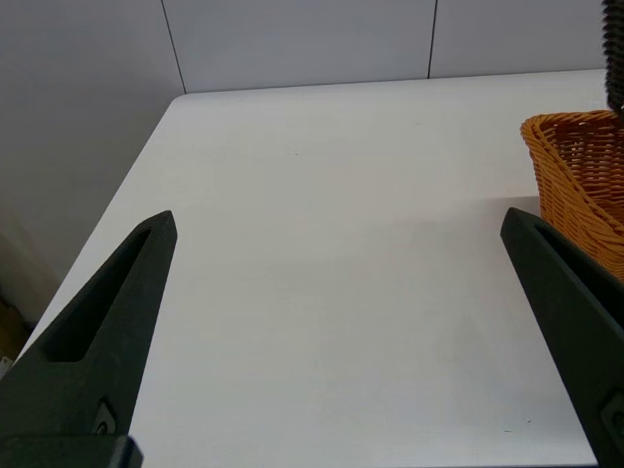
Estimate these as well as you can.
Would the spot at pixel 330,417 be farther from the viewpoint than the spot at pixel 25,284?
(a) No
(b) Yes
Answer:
a
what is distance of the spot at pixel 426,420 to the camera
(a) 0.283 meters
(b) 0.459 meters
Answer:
a
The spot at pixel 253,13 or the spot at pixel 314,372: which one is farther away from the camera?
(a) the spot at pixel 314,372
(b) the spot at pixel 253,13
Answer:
b
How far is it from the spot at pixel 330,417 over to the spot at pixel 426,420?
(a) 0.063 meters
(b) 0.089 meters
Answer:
a
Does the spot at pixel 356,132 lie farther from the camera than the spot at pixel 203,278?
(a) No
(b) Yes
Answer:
b
